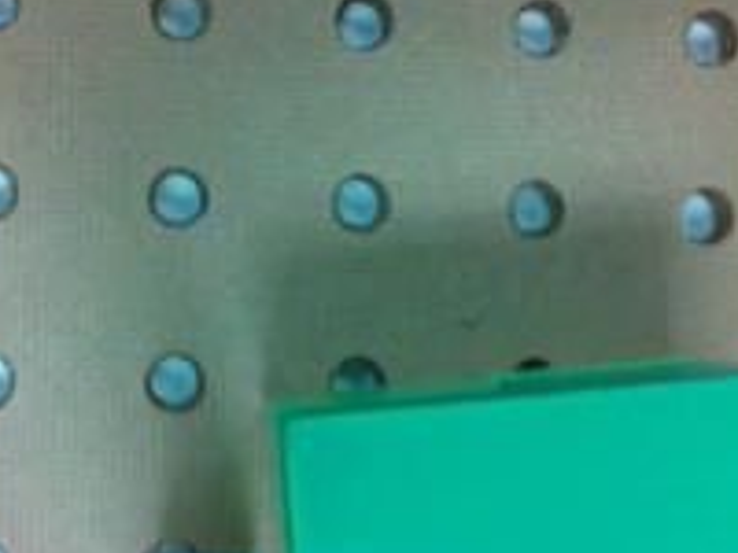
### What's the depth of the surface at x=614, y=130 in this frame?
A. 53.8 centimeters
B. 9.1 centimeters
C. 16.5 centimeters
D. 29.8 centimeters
C.

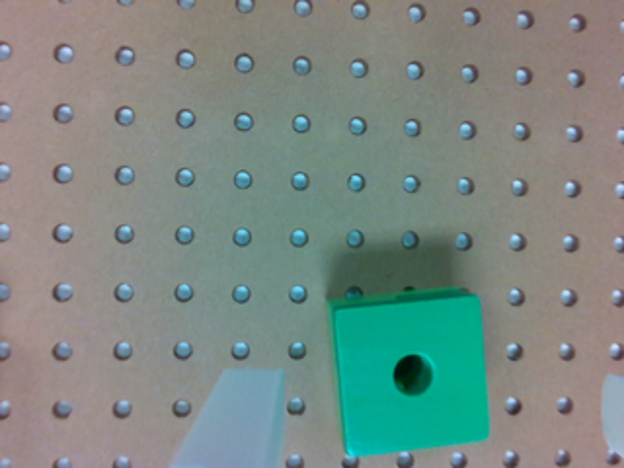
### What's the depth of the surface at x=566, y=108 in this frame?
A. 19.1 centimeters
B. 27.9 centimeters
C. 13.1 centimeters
B.

